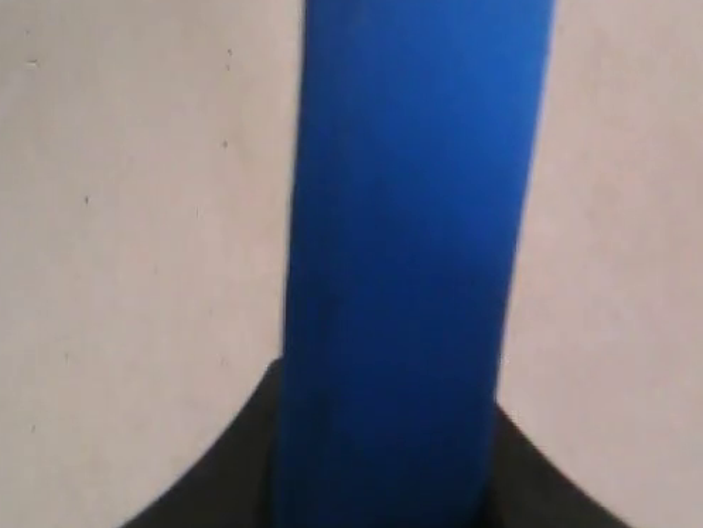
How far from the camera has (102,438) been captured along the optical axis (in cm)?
35.6

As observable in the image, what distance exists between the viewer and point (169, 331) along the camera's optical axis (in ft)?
1.211

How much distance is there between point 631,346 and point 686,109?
0.421 ft

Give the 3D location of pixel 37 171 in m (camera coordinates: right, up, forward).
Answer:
(-0.187, 0.055, 0.422)

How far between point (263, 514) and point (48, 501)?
0.320 meters

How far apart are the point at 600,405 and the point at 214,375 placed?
0.185 meters

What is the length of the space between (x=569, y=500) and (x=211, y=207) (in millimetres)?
336

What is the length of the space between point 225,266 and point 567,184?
0.603 ft

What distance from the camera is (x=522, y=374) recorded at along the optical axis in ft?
1.068

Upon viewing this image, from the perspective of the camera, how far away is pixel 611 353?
32.1 cm

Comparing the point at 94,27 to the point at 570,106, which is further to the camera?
the point at 94,27

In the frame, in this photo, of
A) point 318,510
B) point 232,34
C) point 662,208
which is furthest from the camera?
point 232,34

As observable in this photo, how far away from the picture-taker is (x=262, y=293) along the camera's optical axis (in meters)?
0.365

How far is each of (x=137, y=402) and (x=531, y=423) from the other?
192 mm

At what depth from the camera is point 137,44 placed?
0.441m

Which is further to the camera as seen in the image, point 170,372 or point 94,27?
point 94,27

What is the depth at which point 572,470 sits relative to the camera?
0.308 m

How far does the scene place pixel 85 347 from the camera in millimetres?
375

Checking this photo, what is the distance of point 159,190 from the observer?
40.0cm

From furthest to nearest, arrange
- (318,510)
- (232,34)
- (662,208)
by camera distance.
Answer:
(232,34) → (662,208) → (318,510)

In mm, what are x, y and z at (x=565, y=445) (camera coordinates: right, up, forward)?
(95, -80, 312)

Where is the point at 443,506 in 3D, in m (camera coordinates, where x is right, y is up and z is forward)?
(0.010, -0.025, 0.074)

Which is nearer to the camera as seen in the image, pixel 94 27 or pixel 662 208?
pixel 662 208
